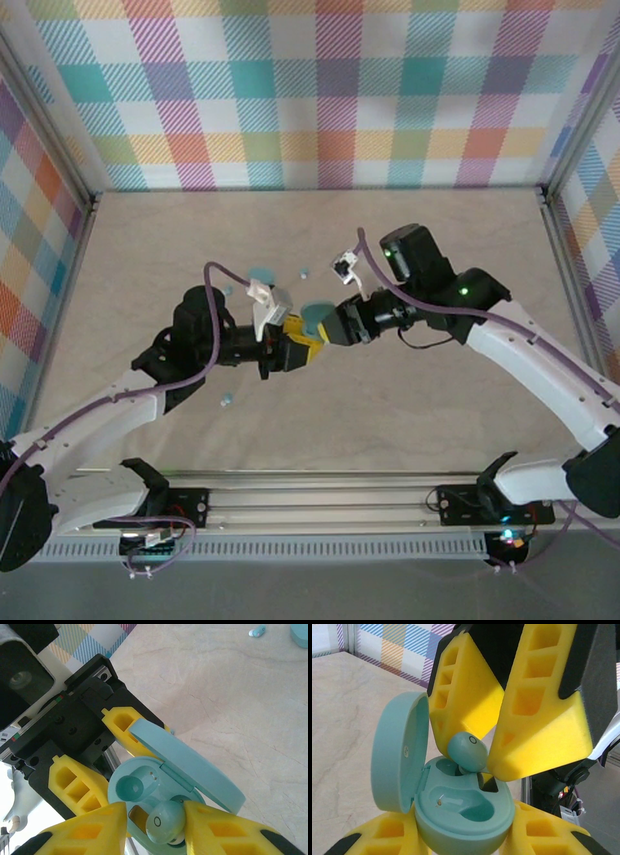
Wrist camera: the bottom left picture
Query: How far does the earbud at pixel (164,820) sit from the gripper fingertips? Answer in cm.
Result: From the end effector fingertips to the earbud at pixel (164,820) it is 1.3cm.
